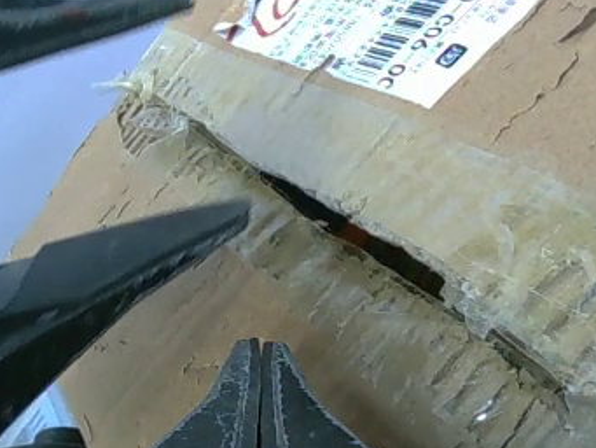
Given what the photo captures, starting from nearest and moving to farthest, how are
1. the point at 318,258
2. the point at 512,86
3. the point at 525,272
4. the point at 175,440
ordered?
the point at 175,440 < the point at 525,272 < the point at 512,86 < the point at 318,258

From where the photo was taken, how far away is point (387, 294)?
143mm

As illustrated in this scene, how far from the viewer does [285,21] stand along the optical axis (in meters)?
0.202

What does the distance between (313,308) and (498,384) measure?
0.154 ft

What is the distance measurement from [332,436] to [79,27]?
0.311ft

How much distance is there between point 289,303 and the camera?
0.516 feet

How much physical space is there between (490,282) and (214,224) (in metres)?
0.071

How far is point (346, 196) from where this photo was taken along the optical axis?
15.1 cm

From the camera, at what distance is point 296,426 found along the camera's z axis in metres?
0.095

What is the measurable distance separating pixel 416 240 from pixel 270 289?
1.70 inches

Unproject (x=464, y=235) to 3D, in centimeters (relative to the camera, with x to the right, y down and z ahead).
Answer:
(3.1, 0.2, 12.9)

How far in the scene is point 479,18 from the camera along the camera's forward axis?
154 millimetres

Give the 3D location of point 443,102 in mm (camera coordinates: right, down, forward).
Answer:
(31, -26, 149)

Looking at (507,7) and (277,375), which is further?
(507,7)

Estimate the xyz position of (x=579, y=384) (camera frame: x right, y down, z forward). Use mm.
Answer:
(43, 24, 104)

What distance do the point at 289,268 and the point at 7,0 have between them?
83 millimetres

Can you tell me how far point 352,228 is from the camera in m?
0.162

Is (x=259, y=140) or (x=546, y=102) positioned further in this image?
(x=259, y=140)

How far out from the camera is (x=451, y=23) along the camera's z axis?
0.522 ft

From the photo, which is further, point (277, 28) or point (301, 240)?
point (277, 28)

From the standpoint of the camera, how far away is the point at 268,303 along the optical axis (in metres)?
0.161

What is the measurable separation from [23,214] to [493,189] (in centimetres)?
51.3

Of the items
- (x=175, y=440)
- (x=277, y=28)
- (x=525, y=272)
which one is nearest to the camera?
(x=175, y=440)
